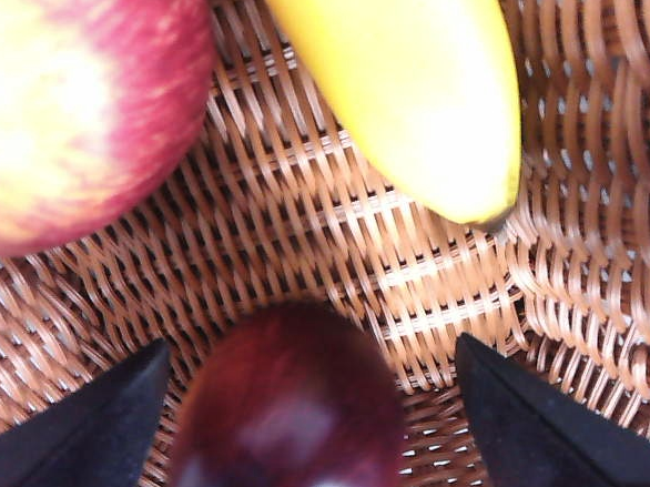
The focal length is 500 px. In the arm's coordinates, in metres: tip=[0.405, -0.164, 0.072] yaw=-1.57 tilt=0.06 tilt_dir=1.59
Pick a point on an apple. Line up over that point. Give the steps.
Apple: at (62, 97)
Where the gripper would land: (325, 275)
Gap right in the image ≈ -0.040 m
Gap up in the image ≈ 0.063 m
Image right, in the arm's axes = (cos(yaw), sin(yaw)) = (cos(-1.57), sin(-1.57)) = (0.001, -1.000)
Image up, in the arm's axes = (-sin(yaw), cos(yaw)) = (1.000, 0.001)
Move = gap right · image right + gap up · image up = -0.040 · (0.001, -1.000) + 0.063 · (1.000, 0.001) = (0.063, 0.040) m
New position = tip + move = (0.405, -0.164) + (0.063, 0.040) = (0.468, -0.124) m
Distance to move = √(0.063² + 0.040²) = 0.075 m
Lined up before the move (within 0.02 m)? 0.075 ≥ 0.02, so no
